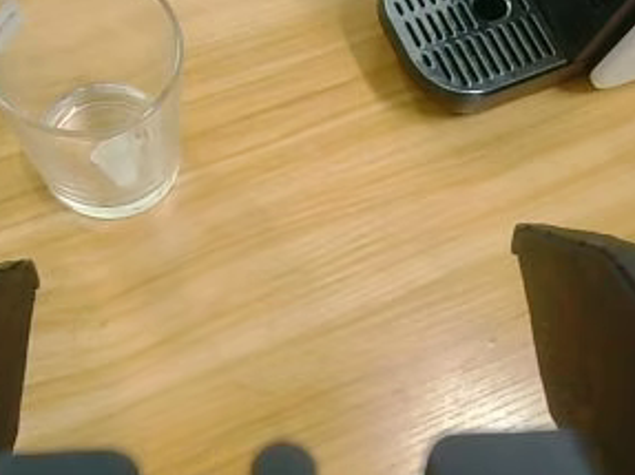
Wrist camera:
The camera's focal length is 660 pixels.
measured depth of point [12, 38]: 25.1cm.
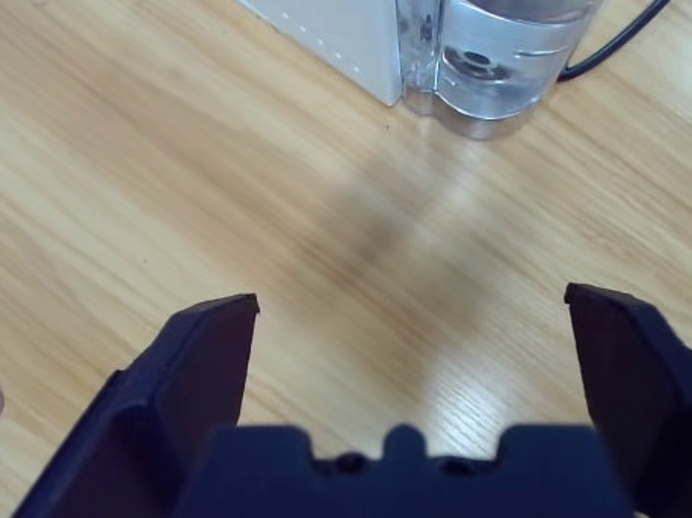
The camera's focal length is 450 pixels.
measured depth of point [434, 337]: 24.6cm.
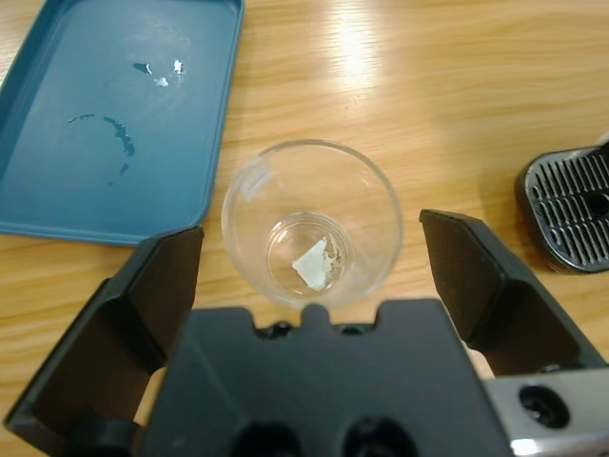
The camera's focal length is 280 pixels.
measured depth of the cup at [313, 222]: 19.8cm.
